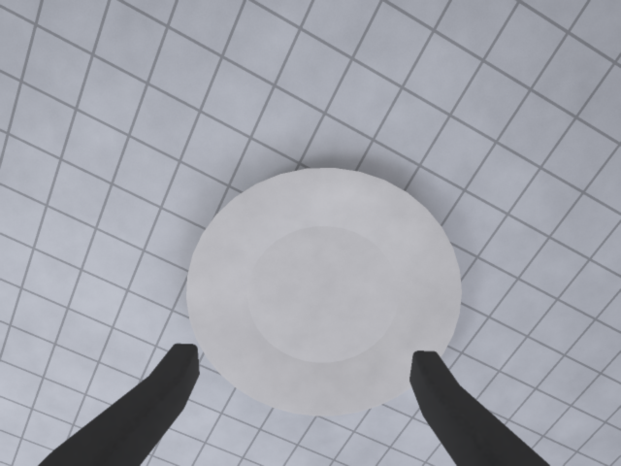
In camera coordinates, the plate at (x=322, y=290) has a depth of 0.314 m.
From the lens, pixel (x=335, y=375) is about 0.335 m away.
Pixel (x=572, y=148) and the plate at (x=322, y=290) sit about 0.231 m from each other.
The Euclidean distance from pixel (x=336, y=72) to pixel (x=220, y=442) measures 0.371 m.
Between pixel (x=585, y=427) and pixel (x=135, y=243), the more distant from the lens is pixel (x=585, y=427).
The distance between the lens and pixel (x=336, y=72) is 0.266 m.
The estimated depth of pixel (x=572, y=148) from the camera is 0.280 m.
Of pixel (x=574, y=155) and pixel (x=220, y=442), the more remote from the camera is pixel (x=220, y=442).
